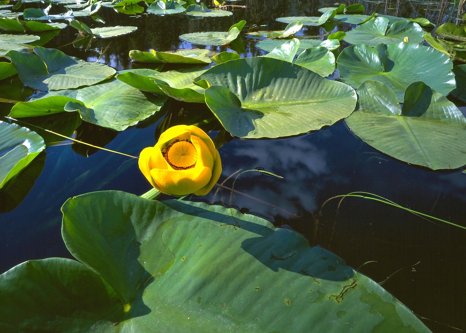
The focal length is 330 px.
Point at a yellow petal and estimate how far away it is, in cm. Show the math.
Pixel: (181, 179)
Opposite edges: (154, 179), (210, 178)
Apparent size = √((210 − 154)² + (179 − 178)²) = 56 px
Actual size ≈ 4.2 cm
Distance from the camera = focal length × actual size / apparent size = 330 × 4.2 / 56 = 24.8 cm
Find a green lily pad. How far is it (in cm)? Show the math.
Pixel: (273, 97)
Opposite edges: (194, 80), (354, 104)
Apparent size = √((354 − 194)² + (104 − 80)²) = 162 px
Actual size ≈ 21.9 cm
Distance from the camera = focal length × actual size / apparent size = 330 × 21.9 / 162 = 44.6 cm
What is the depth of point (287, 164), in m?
0.35
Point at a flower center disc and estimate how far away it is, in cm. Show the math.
Pixel: (181, 155)
Opposite edges: (165, 155), (197, 155)
Apparent size = 197 − 165 = 32 px
Actual size ≈ 2.5 cm
Distance from the camera = focal length × actual size / apparent size = 330 × 2.5 / 32 = 25.8 cm
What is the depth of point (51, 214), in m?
0.29
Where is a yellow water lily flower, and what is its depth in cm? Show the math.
Pixel: (181, 162)
Opposite edges: (139, 163), (221, 161)
Apparent size = √((221 − 139)² + (163 − 161)²) = 82 px
Actual size ≈ 6.3 cm
Distance from the camera = focal length × actual size / apparent size = 330 × 6.3 / 82 = 25.4 cm
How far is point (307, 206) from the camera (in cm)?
29.9
